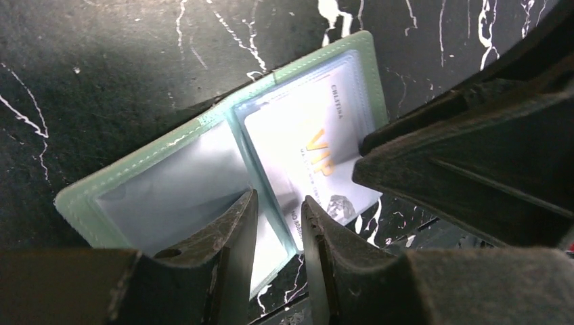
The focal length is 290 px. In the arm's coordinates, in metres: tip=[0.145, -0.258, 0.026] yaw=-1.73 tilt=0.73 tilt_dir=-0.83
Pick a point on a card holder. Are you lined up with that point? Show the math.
Card holder: pixel (148, 200)
Going straight down, the gripper lands at: (268, 193)
Error right in the image ≈ -0.059 m
Error up in the image ≈ 0.010 m (measured parallel to the ground, though from here the point appears below the landing spot)
Image right, in the arm's axes = (cos(yaw), sin(yaw)) = (cos(-1.73), sin(-1.73)) = (-0.159, -0.987)
Image up, in the arm's axes = (-sin(yaw), cos(yaw)) = (0.987, -0.159)
Move = error right × image right + error up × image up = -0.059 × (-0.159, -0.987) + 0.010 × (0.987, -0.159) = (0.019, 0.057) m
Target = tip + move = (0.145, -0.258) + (0.019, 0.057) = (0.164, -0.201) m
Length of the move = √(0.019² + 0.057²) = 0.060 m
Lined up (within 0.02 m)? 0.060 ≥ 0.02, so no
